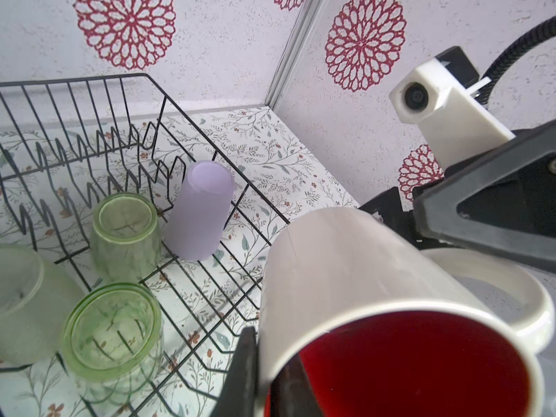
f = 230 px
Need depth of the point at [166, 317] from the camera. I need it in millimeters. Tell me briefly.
From where the picture was taken, the point at [166, 317] is about 316 millimeters away.
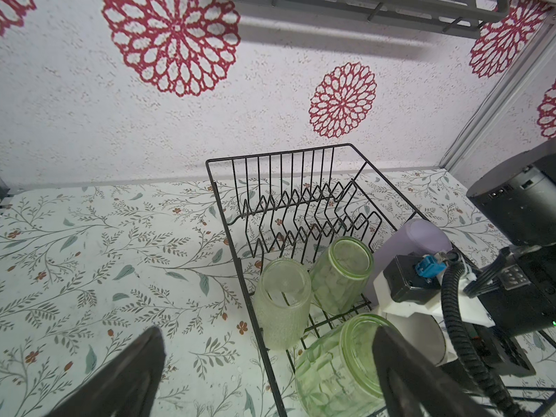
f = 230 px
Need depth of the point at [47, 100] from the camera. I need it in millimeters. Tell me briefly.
From where the picture was taken, the point at [47, 100] is about 392 millimeters away.
